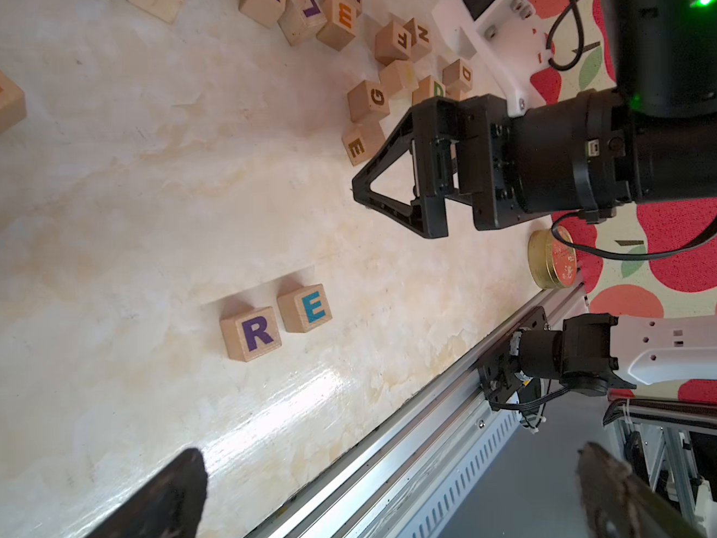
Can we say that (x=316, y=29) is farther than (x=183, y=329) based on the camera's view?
Yes

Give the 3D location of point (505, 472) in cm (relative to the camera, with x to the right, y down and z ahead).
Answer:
(19.7, 25.3, 48.4)

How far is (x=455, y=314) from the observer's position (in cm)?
45.3

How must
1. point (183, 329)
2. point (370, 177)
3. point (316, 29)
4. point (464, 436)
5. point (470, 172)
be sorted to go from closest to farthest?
point (470, 172)
point (370, 177)
point (183, 329)
point (316, 29)
point (464, 436)

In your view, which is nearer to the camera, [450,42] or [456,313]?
[450,42]

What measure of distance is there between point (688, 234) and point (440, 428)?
53.7 centimetres

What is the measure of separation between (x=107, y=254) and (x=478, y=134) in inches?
9.20

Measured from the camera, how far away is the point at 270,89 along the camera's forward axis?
0.32 meters

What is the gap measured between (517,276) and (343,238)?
337 millimetres

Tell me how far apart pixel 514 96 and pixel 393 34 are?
0.25 metres

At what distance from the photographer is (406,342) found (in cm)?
39.4

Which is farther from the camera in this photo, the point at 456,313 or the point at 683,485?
the point at 683,485

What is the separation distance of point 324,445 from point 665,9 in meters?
0.33

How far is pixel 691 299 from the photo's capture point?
59.9cm

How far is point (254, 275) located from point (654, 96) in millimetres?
266

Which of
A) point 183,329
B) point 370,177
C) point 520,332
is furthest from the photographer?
point 520,332

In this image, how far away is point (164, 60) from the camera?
273mm

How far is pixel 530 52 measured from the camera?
19.6cm

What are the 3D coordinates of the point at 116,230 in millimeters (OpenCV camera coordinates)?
(-154, -24, 247)

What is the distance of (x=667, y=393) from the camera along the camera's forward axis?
2.178 feet

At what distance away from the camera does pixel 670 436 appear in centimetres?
95.5

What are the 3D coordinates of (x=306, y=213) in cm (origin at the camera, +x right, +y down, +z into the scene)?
(-4.6, -4.8, 33.4)

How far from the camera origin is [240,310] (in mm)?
290
